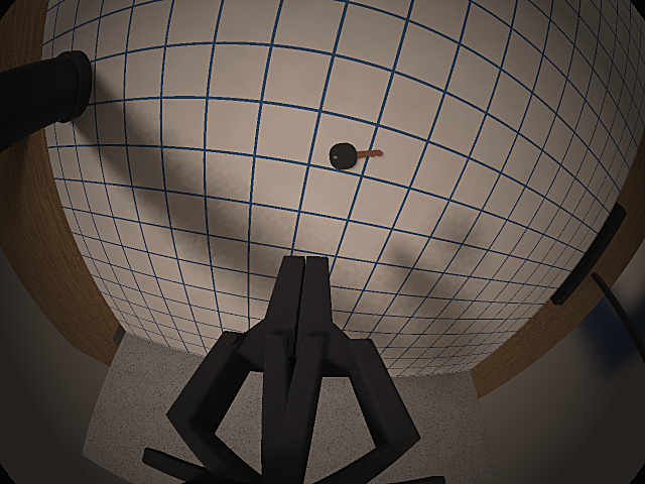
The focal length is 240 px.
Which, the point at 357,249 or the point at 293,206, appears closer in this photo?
the point at 293,206

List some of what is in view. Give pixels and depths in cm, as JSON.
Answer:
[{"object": "key", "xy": [349, 155], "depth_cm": 21.2}]

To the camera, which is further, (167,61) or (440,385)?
(440,385)

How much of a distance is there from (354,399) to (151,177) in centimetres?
58.8

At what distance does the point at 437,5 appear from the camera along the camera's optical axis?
121 millimetres

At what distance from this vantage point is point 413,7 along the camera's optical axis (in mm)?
126

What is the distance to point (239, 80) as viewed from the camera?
6.66 inches

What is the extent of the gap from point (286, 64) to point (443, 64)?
138 mm

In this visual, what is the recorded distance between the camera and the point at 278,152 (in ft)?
0.698

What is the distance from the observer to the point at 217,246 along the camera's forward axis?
11.03 inches

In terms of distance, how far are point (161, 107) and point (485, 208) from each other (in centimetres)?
37.1

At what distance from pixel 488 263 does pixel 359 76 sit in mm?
305

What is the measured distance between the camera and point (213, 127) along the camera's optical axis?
0.637 ft

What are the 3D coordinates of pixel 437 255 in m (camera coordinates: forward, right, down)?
(0.290, 0.149, 0.018)

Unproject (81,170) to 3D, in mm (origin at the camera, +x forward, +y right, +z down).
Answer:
(202, -325, -96)

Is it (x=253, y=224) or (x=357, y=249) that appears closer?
(x=253, y=224)

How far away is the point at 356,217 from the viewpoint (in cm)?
25.6

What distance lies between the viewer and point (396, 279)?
0.316m
